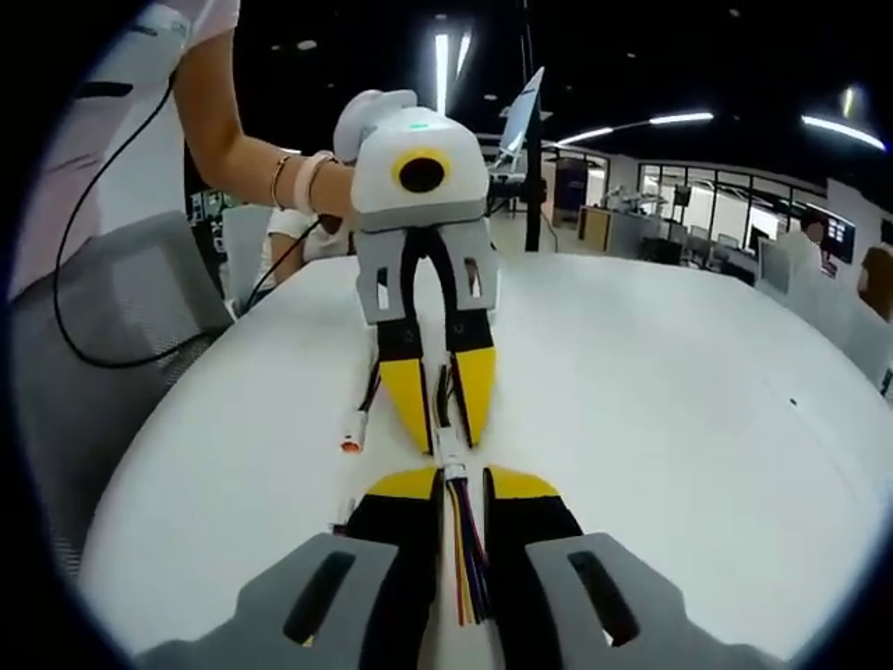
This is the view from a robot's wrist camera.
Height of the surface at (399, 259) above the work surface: 8.2 cm
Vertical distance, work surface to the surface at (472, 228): 9.9 cm
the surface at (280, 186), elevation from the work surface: 14.5 cm
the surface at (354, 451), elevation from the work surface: 0.0 cm
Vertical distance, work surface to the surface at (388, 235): 9.6 cm
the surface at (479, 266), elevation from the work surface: 7.8 cm
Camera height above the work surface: 12.3 cm
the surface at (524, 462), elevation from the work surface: 0.0 cm
